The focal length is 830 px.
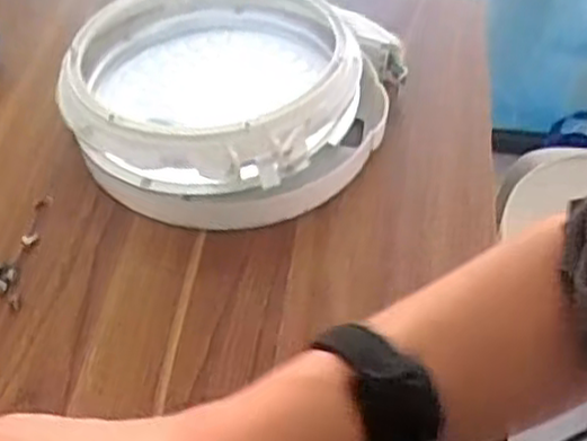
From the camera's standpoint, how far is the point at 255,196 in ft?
1.639

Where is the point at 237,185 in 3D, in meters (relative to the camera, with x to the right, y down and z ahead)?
(-0.034, -0.021, 0.496)

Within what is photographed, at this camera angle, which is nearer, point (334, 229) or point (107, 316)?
point (107, 316)

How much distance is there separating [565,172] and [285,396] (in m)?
0.763

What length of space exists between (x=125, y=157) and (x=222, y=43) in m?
0.151

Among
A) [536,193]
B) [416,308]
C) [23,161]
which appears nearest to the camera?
[416,308]

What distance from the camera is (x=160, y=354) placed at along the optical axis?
462 mm

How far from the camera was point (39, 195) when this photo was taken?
54.1 cm

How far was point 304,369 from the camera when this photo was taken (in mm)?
344

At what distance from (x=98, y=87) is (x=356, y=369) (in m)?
0.351

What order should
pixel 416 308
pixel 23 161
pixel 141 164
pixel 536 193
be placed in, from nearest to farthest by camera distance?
1. pixel 416 308
2. pixel 141 164
3. pixel 23 161
4. pixel 536 193

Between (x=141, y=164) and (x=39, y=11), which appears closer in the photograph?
(x=141, y=164)

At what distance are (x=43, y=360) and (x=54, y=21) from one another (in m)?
0.339

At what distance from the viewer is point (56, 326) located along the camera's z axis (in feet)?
1.534

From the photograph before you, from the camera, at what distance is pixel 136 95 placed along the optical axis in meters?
0.603

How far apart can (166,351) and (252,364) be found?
0.162 feet

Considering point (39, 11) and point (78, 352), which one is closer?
point (78, 352)

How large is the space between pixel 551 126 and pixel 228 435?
1.590m

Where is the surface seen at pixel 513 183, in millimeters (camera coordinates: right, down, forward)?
(254, -43, 980)

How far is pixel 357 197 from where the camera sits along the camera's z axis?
0.549m

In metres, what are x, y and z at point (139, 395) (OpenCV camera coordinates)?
(-0.084, 0.096, 0.450)

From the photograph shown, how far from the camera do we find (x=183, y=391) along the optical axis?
0.453m

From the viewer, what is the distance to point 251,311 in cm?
48.1
